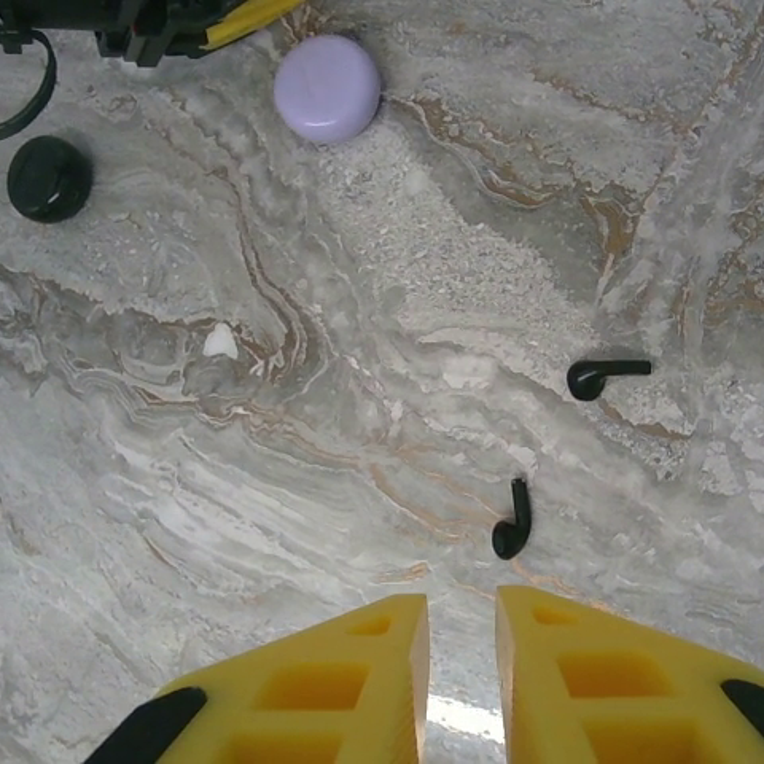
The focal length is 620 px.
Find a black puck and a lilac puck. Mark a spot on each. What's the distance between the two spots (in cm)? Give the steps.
Black puck: at (48, 177), depth ≈ 34.1 cm
Lilac puck: at (327, 88), depth ≈ 28.5 cm
Difference across the image ≈ 16.8 cm
Depth difference = 34.1 - 28.5 = 5.6 cm
Straight-line distance = √(difference across the image² + depth difference²) = √(16.8² + 5.6²) = 17.7 cm
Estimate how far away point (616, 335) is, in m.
0.25
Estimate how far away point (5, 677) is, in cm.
34.2
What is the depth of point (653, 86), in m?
0.26
